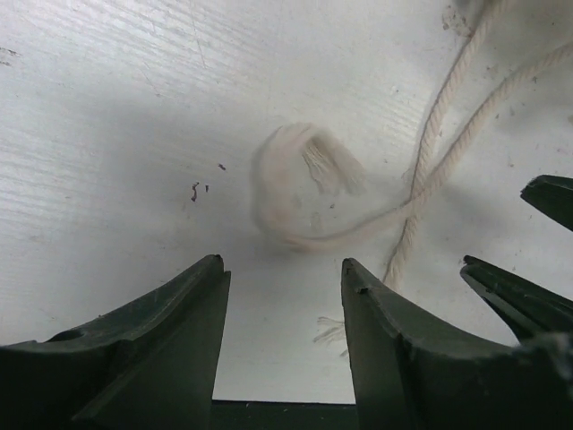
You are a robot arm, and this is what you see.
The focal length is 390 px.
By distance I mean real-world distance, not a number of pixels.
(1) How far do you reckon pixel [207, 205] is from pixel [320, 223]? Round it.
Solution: approx. 6cm
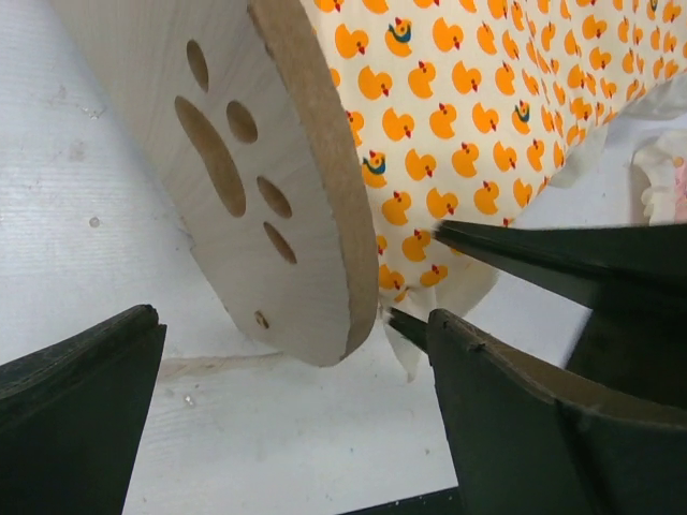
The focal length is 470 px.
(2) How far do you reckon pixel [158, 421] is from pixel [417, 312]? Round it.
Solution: approx. 20cm
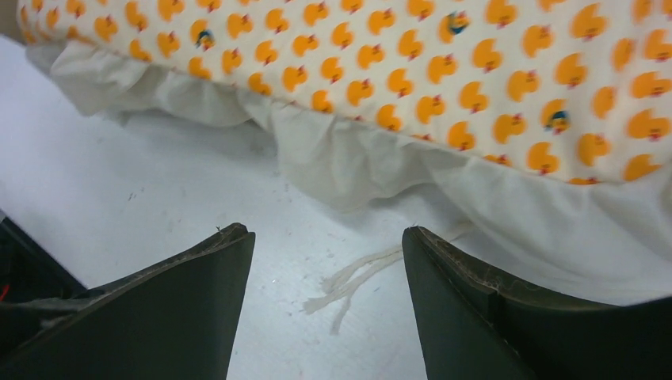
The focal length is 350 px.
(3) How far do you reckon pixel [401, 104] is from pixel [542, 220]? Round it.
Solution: approx. 10cm
